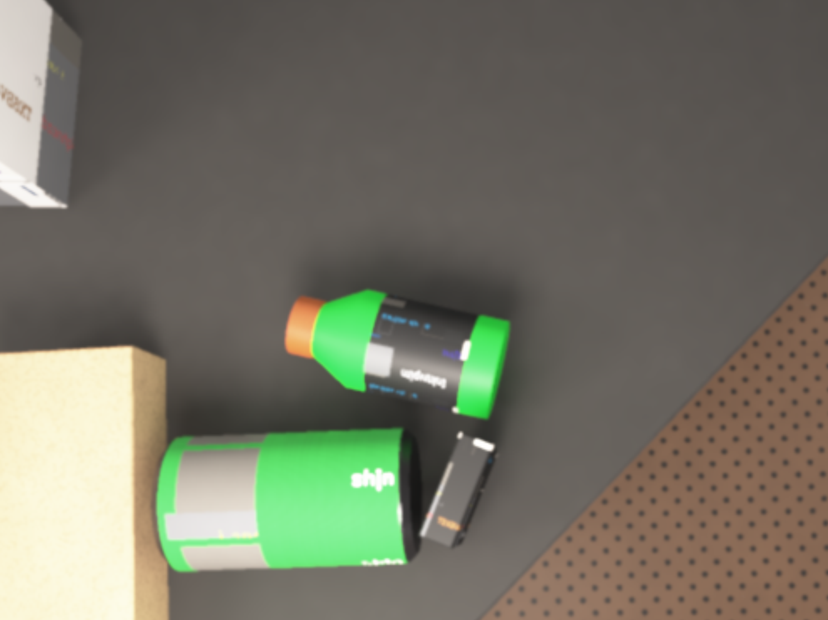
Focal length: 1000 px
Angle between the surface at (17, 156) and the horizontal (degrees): 90 deg
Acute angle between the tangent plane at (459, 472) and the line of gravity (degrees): 90 deg
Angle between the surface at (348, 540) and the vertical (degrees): 50 deg
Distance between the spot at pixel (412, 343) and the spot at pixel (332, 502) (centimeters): 8.6 cm
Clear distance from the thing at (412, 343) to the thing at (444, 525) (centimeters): 1.2 cm
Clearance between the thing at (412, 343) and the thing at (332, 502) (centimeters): 1.5 cm
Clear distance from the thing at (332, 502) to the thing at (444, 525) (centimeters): 0.5 cm
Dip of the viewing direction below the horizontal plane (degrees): 77 deg
